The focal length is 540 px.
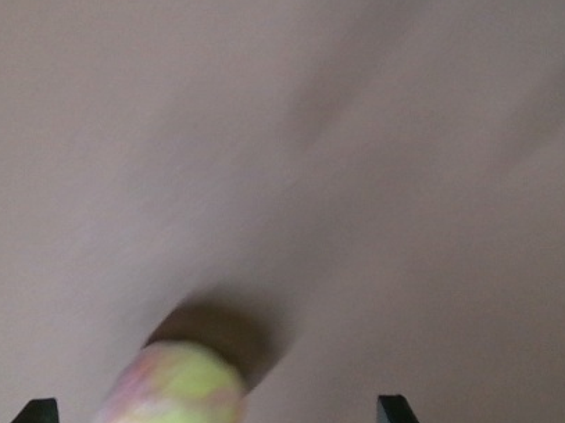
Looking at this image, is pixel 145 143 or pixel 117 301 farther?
pixel 117 301

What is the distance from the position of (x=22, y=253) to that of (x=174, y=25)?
0.152 meters

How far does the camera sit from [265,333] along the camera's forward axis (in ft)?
0.939

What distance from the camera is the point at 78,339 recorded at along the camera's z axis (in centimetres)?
30.6

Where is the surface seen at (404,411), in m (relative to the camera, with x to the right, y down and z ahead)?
(0.031, 0.051, 0.138)

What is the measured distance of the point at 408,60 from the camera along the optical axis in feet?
0.735

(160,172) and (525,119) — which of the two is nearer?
(525,119)

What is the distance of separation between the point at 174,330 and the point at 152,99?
0.418 ft

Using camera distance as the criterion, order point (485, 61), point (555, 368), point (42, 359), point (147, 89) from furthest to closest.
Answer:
point (42, 359) → point (555, 368) → point (147, 89) → point (485, 61)

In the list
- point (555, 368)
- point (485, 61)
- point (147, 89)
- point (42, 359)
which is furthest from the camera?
point (42, 359)

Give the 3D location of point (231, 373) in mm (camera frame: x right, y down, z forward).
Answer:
(-27, 85, 280)

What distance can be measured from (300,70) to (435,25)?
0.057 metres

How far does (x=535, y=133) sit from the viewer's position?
229mm

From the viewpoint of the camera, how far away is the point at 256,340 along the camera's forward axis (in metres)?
0.289

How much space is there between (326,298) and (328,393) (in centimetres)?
6.0

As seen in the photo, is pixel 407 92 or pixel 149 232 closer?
pixel 407 92

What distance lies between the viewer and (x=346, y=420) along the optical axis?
301 mm

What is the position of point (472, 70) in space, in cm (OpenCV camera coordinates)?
(7.7, -5.8, 22.2)

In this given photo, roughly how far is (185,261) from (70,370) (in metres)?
0.113

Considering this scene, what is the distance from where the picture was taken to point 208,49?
23.3 centimetres

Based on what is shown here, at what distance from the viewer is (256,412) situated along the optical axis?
30.9cm

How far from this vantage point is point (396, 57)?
0.224 meters

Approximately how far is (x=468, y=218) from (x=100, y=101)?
17.8cm
